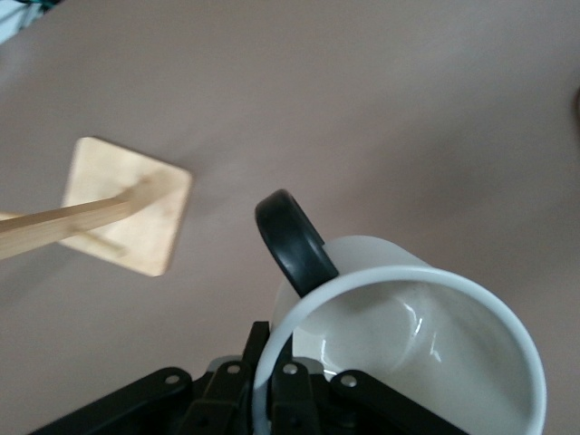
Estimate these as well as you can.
<question>What distance is the spot at pixel column 1, row 314 from the camera at?
A. 29.9 cm B. 97.1 cm C. 53.8 cm</question>
<answer>C</answer>
<question>So is the spot at pixel column 283, row 302 further from the camera than 26 cm, would you say?
A. No B. Yes</question>
<answer>A</answer>
<question>State how much farther from the camera the spot at pixel column 465, row 169 is than the spot at pixel column 315, row 371.
A. 21.3 cm B. 34.0 cm C. 8.4 cm D. 13.4 cm</question>
<answer>B</answer>
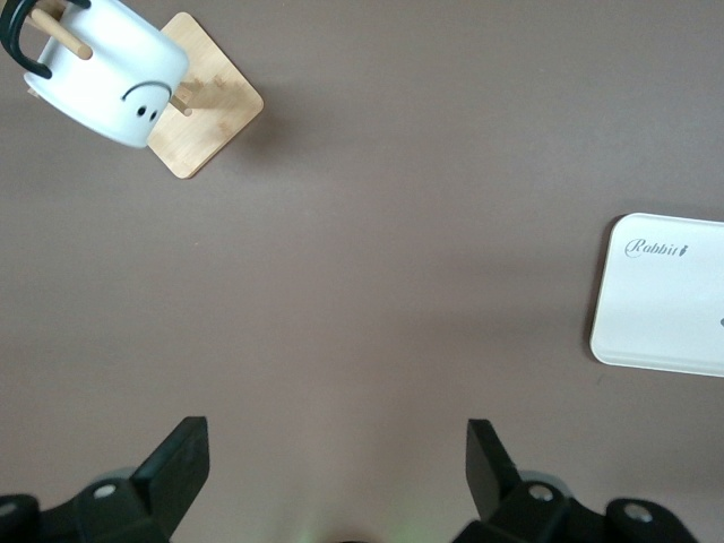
<question>What distance is the spot at pixel column 241, row 472 from the camera at?
A. 67.6 cm B. 138.8 cm</question>
<answer>A</answer>
<question>So is the spot at pixel column 86, row 63 further from the camera than 50 cm, would you say?
A. Yes B. No</question>
<answer>B</answer>
